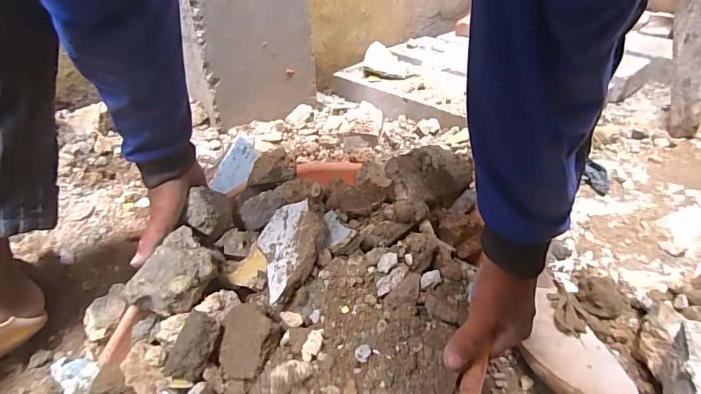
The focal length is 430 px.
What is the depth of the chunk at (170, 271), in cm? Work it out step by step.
Edge pixels: (192, 229), (128, 303)
Physical size ≈ 10.4 cm
Size in the image = √((192 − 128)² + (303 − 229)²) = 98 px
Depth = focal length × physical size ÷ size in the image = 430 × 10.4 ÷ 98 = 45.6 cm
